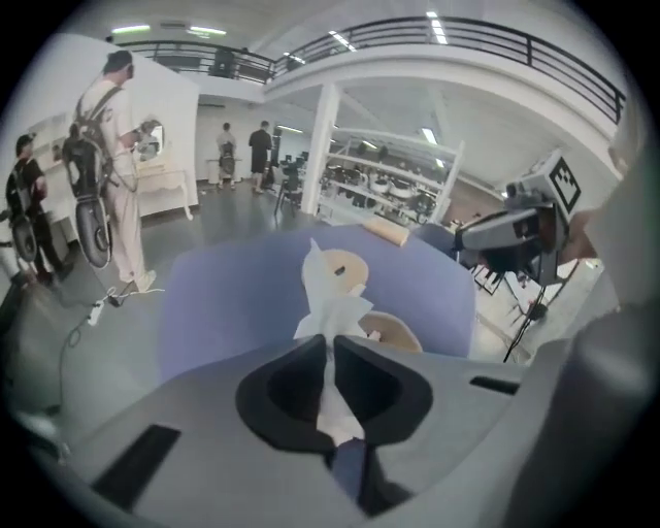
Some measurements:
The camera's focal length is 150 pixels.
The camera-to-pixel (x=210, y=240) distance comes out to 1.66 m.
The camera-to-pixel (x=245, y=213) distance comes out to 2.48 m.
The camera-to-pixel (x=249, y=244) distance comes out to 0.47 m.
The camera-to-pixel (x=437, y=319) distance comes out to 0.36 m.
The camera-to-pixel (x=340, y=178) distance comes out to 2.38 m.
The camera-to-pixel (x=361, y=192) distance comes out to 2.19 m.
